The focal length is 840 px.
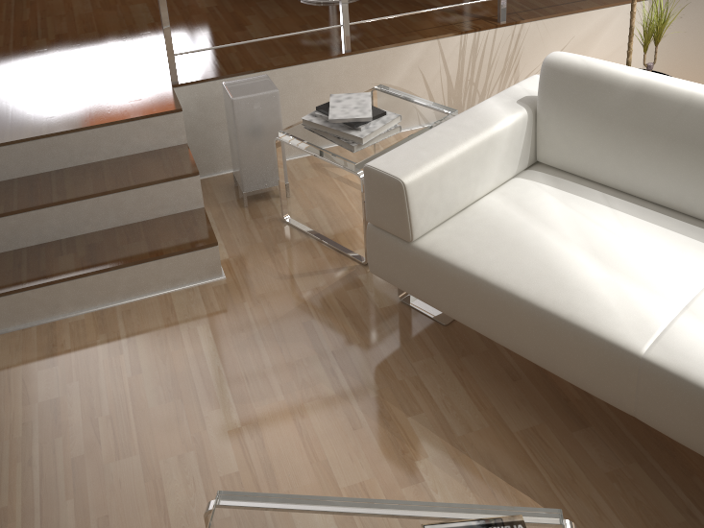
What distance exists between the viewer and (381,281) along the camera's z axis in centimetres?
295

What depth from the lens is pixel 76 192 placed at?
2960 mm

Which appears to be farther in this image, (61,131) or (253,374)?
(61,131)

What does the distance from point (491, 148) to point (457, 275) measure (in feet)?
1.51

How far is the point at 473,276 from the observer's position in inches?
92.0

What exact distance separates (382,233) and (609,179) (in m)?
0.72

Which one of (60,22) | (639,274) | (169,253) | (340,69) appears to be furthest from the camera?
(60,22)

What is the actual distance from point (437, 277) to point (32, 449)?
121 centimetres

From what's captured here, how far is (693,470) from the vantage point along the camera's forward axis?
2267mm

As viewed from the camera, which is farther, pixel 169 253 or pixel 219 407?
pixel 169 253

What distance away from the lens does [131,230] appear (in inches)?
119

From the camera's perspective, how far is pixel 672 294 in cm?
219

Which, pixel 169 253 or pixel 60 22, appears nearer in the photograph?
pixel 169 253

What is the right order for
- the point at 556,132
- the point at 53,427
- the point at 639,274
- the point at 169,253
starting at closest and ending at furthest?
the point at 639,274 → the point at 53,427 → the point at 556,132 → the point at 169,253

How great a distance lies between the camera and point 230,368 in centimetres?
264

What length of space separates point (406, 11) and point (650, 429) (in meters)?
2.32

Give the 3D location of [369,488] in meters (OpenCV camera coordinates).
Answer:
(0.04, 0.55, 2.27)

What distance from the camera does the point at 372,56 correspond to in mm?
3576

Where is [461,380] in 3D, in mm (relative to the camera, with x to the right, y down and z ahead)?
(314, 327, 2556)

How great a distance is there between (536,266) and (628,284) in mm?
234

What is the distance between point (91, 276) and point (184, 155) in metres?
0.60

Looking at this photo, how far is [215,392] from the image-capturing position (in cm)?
256

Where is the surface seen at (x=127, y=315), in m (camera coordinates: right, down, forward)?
(-0.75, 0.17, 2.87)
